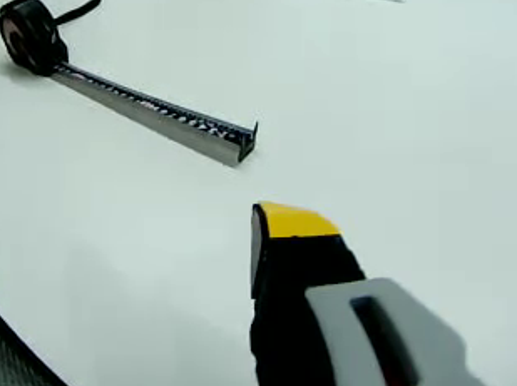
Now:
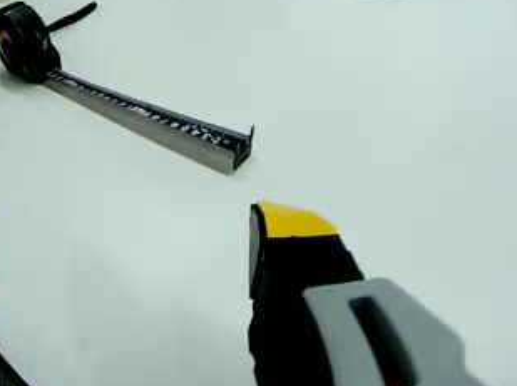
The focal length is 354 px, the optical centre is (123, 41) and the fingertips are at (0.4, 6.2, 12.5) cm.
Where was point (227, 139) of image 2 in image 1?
[233, 133]
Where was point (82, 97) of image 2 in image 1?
[90, 90]
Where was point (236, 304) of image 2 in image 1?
[238, 304]
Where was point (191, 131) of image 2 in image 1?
[198, 125]
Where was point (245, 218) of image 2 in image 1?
[246, 217]
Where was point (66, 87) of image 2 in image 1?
[73, 80]
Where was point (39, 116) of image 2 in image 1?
[45, 108]
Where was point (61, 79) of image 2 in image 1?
[69, 72]
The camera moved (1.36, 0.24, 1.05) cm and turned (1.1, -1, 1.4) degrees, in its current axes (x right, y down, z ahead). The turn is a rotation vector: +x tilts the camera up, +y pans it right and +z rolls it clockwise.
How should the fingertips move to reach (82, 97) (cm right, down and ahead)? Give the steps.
Match in image 1: (90, 90)
Lens distortion: small
With the camera's turn undone = (90, 90) rotated by (-1.1, 1, -1.4) degrees = (97, 98)
Parallax in x = 97 - 82 = 15 px
Pixels from centre = 97 - 123 = -26 px
Depth = (focal length * move right - pixels from centre * move ahead) / parallax = (354 * 1.36 - (-26) * 1.05) / 15 = (481.44 - (-27.3)) / 15 = 508.74 / 15 = 33.9 cm
Right of the camera = (x - centre x) * depth / focal length = (82 - 123) * 33.9 / 354 = -3.9 cm
Down from the camera = (y - centre y) * depth / focal length = (97 - 41) * 33.9 / 354 = 5.4 cm
From the fingertips = (right, down, depth) - fingertips = (-3.9, 5.4, 33.9) - (0.4, 6.2, 12.5) = (-4.3, -0.8, 21.4) cm
Would the fingertips close on that exact spot? no
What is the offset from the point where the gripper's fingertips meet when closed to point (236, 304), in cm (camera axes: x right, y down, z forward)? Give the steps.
Match in image 1: (238, 304)
Lens distortion: too large to triangulate
Depth: about 13.7 cm
Right of the camera: about 5.8 cm
Down from the camera: about 13.4 cm
From the fingertips = (right, down, depth) - fingertips = (5.8, 13.4, 13.7) - (0.4, 6.2, 12.5) = (5.4, 7.2, 1.2) cm
Would the fingertips close on that exact spot? no
